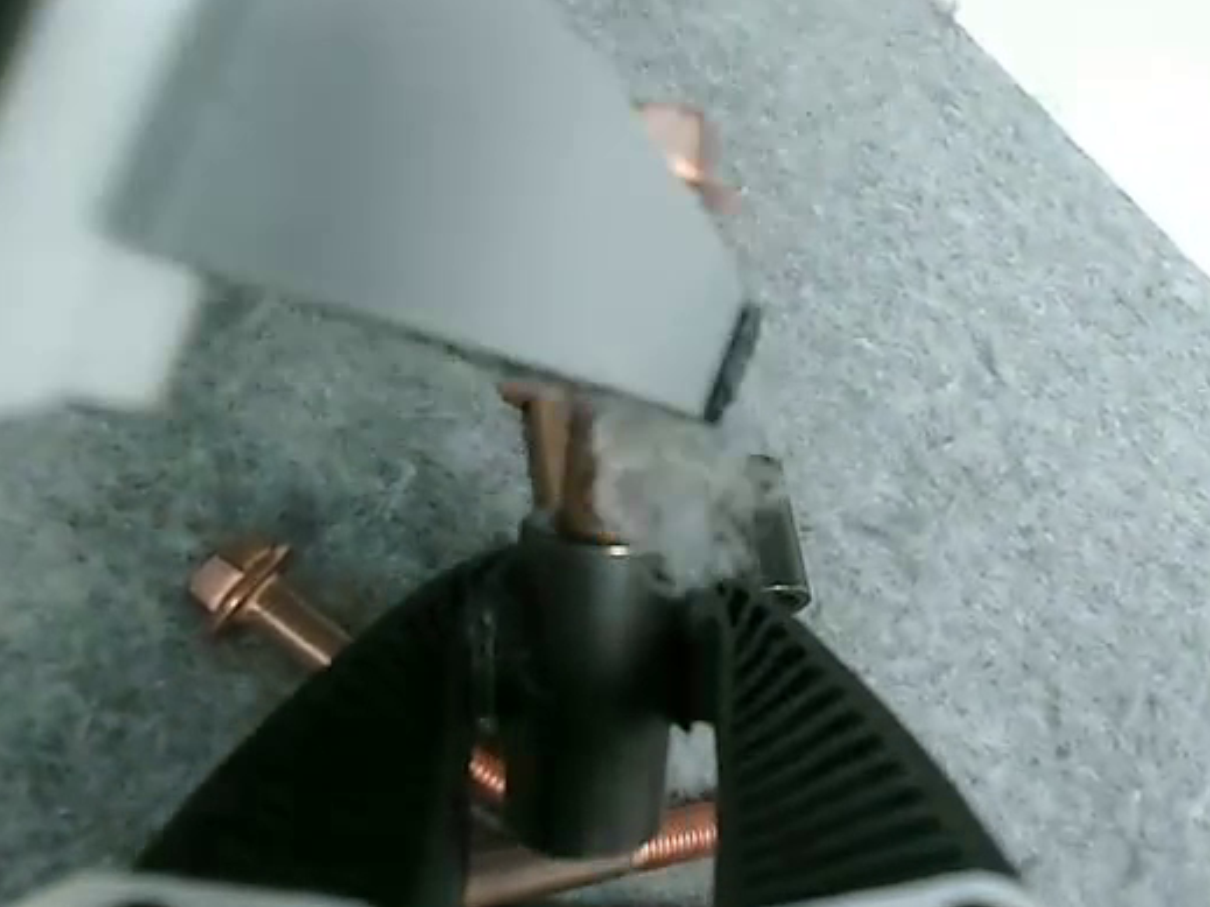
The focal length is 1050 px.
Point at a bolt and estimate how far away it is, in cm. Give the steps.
Pixel: (238, 586)
Opposite edges: (225, 551), (292, 654)
Size in the image = sqrt((292 - 225)**2 + (654 - 551)**2) = 123 px
Physical size ~ 2.0 cm
Distance from the camera = focal length * physical size / size in the image = 1050 * 2.0 / 123 = 17.1 cm
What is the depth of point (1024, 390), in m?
0.32
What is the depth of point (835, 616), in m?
0.23
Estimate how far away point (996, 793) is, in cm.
22.6
